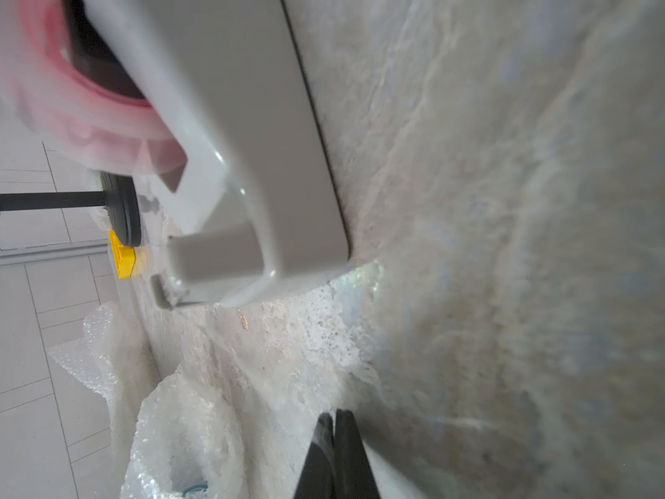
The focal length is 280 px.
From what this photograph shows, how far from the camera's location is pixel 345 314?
9.1cm

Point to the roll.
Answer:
(181, 431)

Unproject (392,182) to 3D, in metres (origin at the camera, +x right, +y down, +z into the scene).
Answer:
(0.015, -0.015, 0.070)

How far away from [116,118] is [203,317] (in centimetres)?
16.6

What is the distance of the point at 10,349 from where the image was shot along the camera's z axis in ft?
2.172

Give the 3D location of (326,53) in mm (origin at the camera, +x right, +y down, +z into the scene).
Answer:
(-2, -50, 79)

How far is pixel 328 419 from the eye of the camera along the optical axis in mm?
86

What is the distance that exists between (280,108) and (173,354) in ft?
1.075

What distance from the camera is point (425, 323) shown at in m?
0.069

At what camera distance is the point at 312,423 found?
0.117 metres

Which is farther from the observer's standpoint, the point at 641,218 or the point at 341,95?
the point at 341,95

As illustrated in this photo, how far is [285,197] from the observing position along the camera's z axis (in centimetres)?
7.4

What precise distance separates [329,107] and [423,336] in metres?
0.064

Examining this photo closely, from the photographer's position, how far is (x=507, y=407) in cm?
5.7

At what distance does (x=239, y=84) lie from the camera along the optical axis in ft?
0.241

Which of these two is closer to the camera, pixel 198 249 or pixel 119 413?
pixel 198 249

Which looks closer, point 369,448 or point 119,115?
point 119,115
